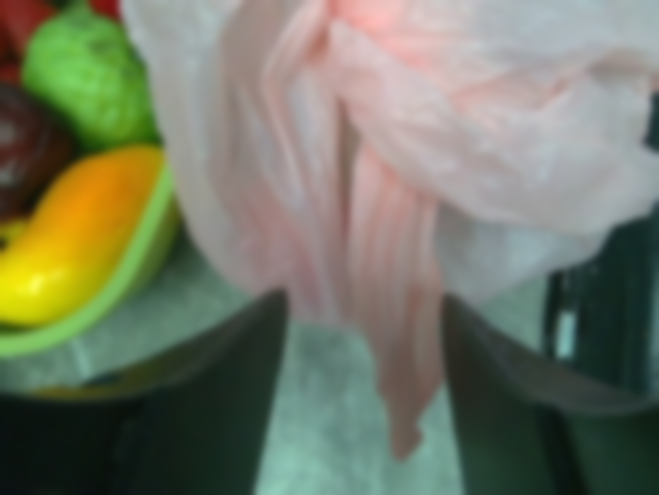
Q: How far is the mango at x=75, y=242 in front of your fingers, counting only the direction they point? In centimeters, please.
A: 5.1
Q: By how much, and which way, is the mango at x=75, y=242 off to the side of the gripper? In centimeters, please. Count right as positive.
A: -13.8
